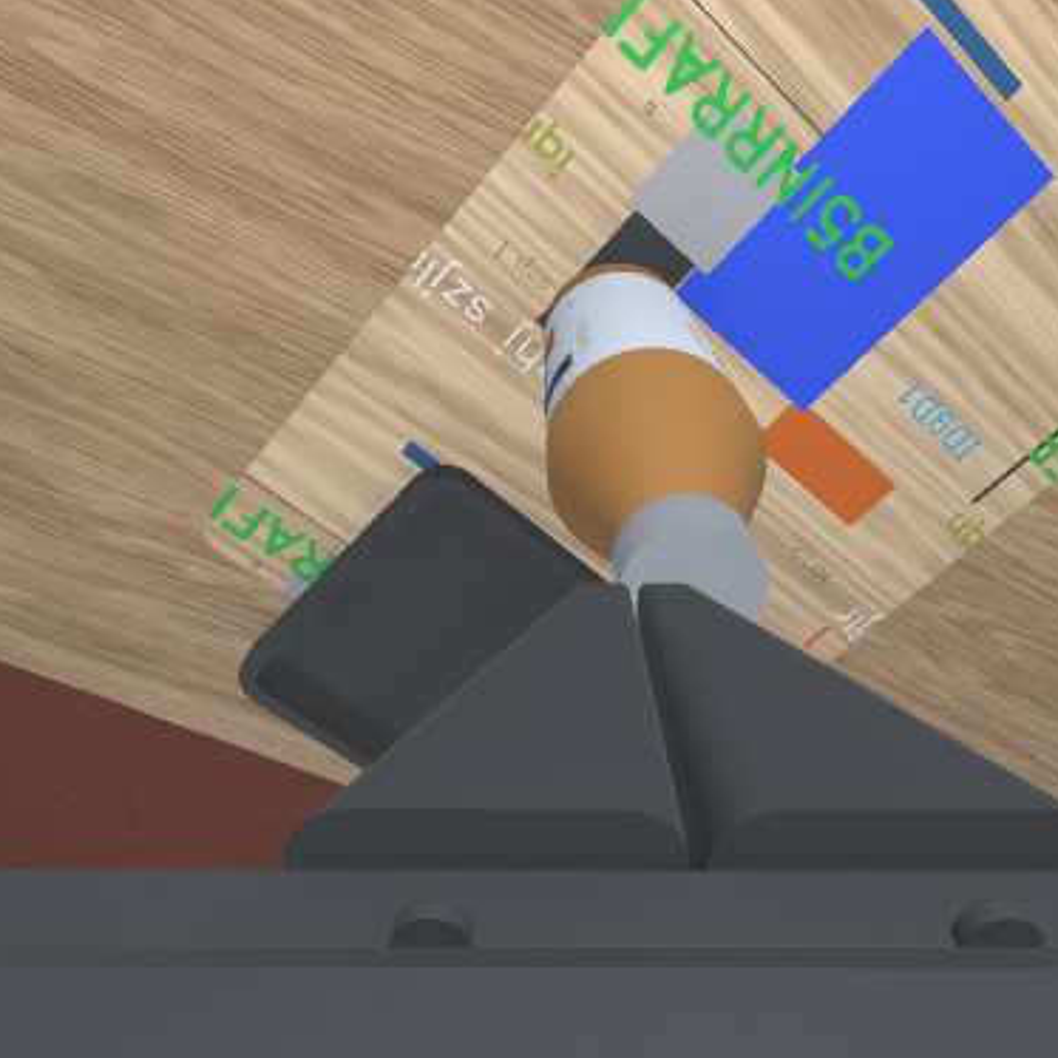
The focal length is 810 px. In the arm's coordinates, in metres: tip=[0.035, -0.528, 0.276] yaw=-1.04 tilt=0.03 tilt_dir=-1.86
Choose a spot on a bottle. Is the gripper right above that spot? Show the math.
Bottle: at (650, 441)
Spot straight below the gripper: (566, 246)
Offset right in the image: about 0.015 m
Offset up in the image: about -0.017 m
Image right, in the arm's axes = (cos(yaw), sin(yaw)) = (cos(-1.04), sin(-1.04)) = (0.506, -0.862)
Image up, in the arm's axes = (-sin(yaw), cos(yaw)) = (0.862, 0.506)
Move = offset right * image right + offset up * image up = 0.015 * (0.506, -0.862) + (-0.017) * (0.862, 0.506) = (-0.007, -0.022) m
Target = tip + move = (0.035, -0.528) + (-0.007, -0.022) = (0.028, -0.550) m
Distance to move = sqrt((-0.007)^2 + (-0.022)^2) = 0.023 m
Lined up (within 0.02 m)? 0.023 >= 0.02, so no
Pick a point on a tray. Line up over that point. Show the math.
Tray: at (409, 614)
Spot straight below the gripper: (566, 246)
Offset right in the image: about -0.068 m
Offset up in the image: about -0.164 m
Image right, in the arm's axes = (cos(yaw), sin(yaw)) = (cos(-1.04), sin(-1.04)) = (0.506, -0.862)
Image up, in the arm's axes = (-sin(yaw), cos(yaw)) = (0.862, 0.506)
Move = offset right * image right + offset up * image up = -0.068 * (0.506, -0.862) + (-0.164) * (0.862, 0.506) = (-0.176, -0.024) m
Target = tip + move = (0.035, -0.528) + (-0.176, -0.024) = (-0.141, -0.552) m
Distance to move = sqrt((-0.176)^2 + (-0.024)^2) = 0.178 m
Lined up already (within 0.02 m)? 0.178 >= 0.02, so no
